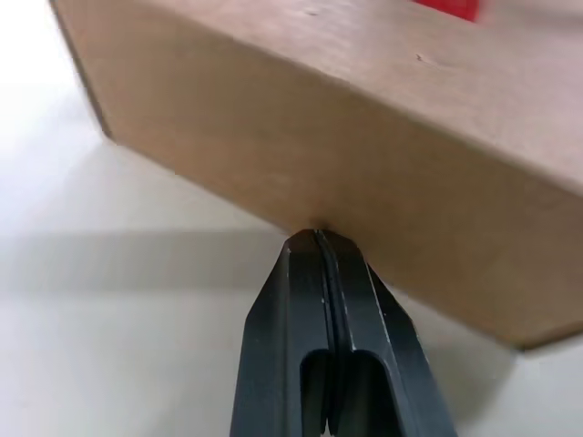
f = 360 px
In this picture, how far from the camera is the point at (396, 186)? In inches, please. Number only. 2.8
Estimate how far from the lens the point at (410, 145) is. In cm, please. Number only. 6.3
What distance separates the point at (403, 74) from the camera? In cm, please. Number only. 6.4
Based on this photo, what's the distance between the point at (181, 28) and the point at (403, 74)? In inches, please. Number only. 1.6
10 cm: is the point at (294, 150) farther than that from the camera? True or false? False
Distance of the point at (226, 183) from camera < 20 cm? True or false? True
